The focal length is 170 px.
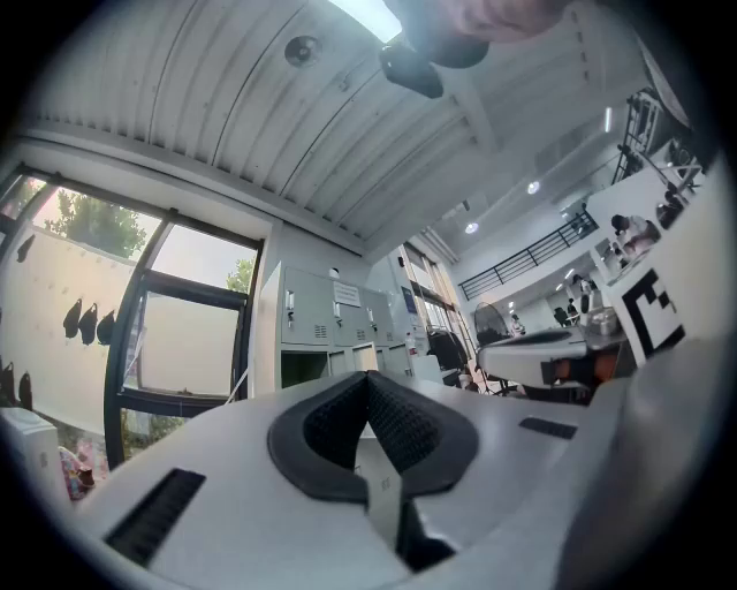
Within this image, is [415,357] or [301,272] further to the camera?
[415,357]

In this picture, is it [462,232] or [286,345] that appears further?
[462,232]

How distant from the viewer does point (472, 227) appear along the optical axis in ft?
16.639

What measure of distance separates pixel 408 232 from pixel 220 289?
1.942m

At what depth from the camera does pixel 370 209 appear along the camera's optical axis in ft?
6.177

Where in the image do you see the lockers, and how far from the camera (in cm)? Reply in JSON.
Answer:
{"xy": [327, 327], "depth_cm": 90.6}

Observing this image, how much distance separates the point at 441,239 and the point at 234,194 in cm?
570.9

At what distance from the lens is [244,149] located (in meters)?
1.020

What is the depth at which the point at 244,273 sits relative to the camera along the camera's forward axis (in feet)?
4.630

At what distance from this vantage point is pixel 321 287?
1005 mm

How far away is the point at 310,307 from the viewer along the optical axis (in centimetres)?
88.8

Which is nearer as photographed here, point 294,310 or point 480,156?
point 294,310

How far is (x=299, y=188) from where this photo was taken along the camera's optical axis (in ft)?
4.918

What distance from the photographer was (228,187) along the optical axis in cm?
110.5

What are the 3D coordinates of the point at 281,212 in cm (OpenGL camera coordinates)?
(-81.4, 75.2, -148.7)

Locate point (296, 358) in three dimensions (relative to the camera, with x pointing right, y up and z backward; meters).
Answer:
(-0.471, -0.457, -1.078)

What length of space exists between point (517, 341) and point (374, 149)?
5.713 ft

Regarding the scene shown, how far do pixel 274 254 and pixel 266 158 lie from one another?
855 mm
